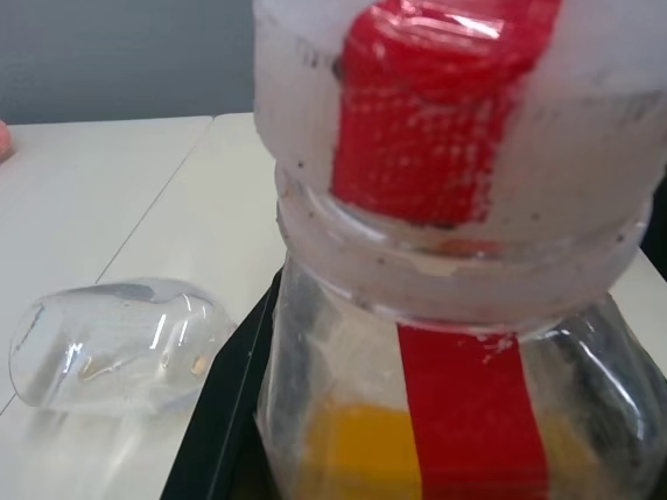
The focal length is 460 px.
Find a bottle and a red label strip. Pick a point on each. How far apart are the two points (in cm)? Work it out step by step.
Bottle: at (472, 108), depth: about 11.2 cm
Red label strip: at (436, 57), depth: about 11.3 cm
Difference across the image: about 1.6 cm
Depth difference = 11.3 - 11.2 = 0.1 cm
Total distance = sqrt(difference across the image^2 + depth difference^2) = sqrt(1.6^2 + 0.1^2) = 1.6 cm
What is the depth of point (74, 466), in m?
0.218
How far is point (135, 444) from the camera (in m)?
0.223
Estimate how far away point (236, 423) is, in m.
0.060
